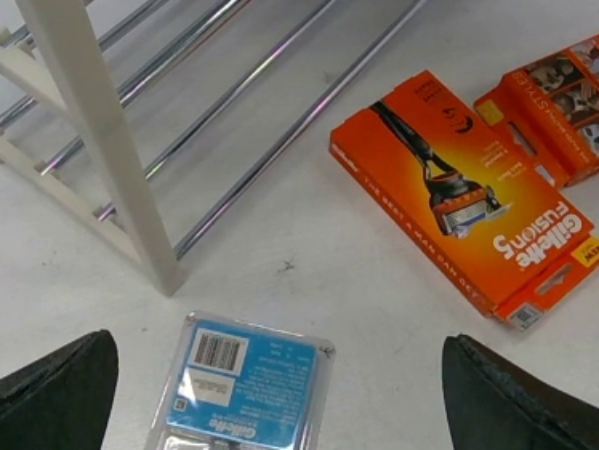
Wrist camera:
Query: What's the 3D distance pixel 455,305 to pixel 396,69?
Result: 8.2 inches
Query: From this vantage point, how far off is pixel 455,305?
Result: 17.1 inches
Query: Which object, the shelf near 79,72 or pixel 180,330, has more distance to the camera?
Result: pixel 180,330
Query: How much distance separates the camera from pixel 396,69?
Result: 20.9 inches
